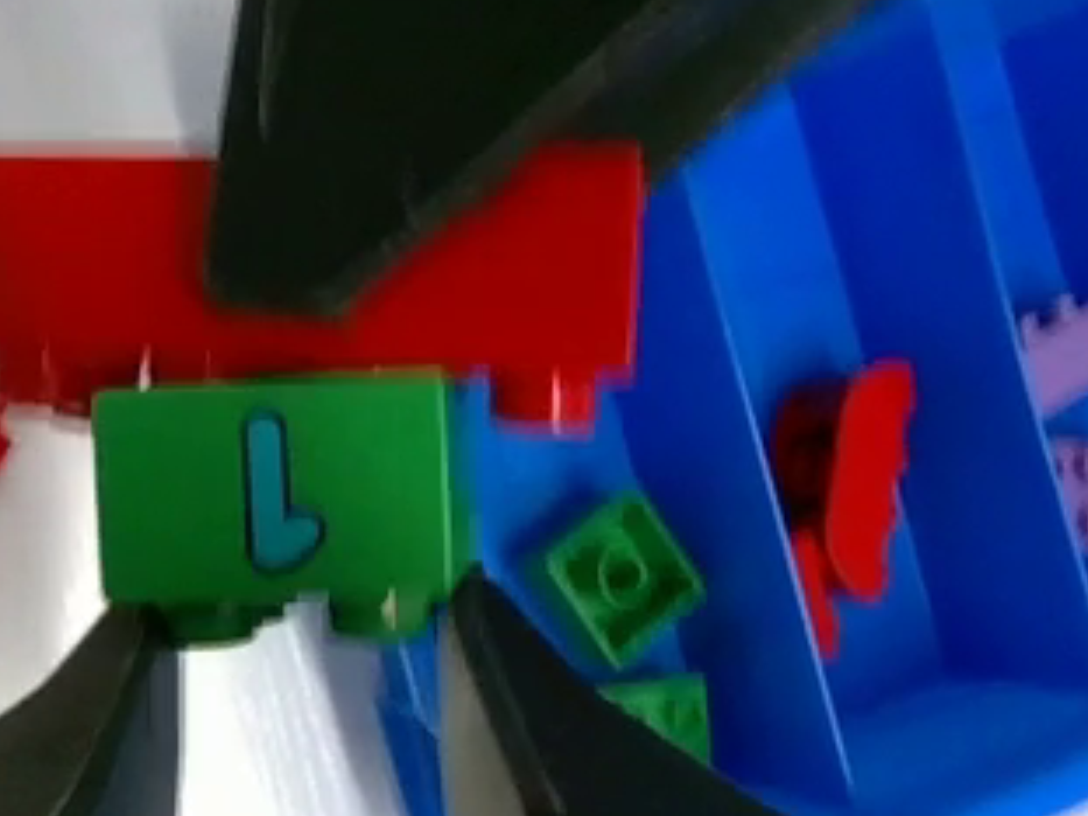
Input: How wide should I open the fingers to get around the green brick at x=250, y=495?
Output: 1.9 cm
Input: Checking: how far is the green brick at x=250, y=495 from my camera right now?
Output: 12.0 cm
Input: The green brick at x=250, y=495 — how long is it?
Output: 3.3 cm
